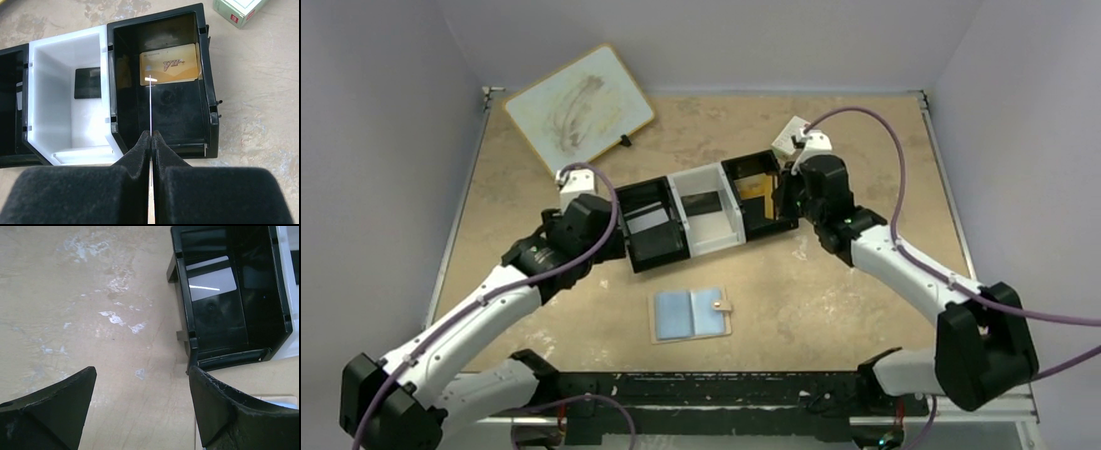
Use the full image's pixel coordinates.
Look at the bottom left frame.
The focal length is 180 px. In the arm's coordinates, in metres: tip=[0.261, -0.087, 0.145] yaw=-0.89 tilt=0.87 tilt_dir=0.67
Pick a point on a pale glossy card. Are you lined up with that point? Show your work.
Pale glossy card: at (211, 277)
Spot straight below the gripper: (144, 358)
Error right in the image ≈ 0.101 m
Error up in the image ≈ 0.124 m
Image right, in the arm's axes = (cos(yaw), sin(yaw)) = (cos(-0.89), sin(-0.89)) = (0.629, -0.777)
Image up, in the arm's axes = (-sin(yaw), cos(yaw)) = (0.777, 0.629)
Move = error right × image right + error up × image up = 0.101 × (0.629, -0.777) + 0.124 × (0.777, 0.629) = (0.160, 0.000) m
Goal = tip + move = (0.261, -0.087) + (0.160, 0.000) = (0.421, -0.087) m
Length of the move = √(0.160² + 0.000²) = 0.160 m
Lined up (within 0.02 m)? 0.160 ≥ 0.02, so no
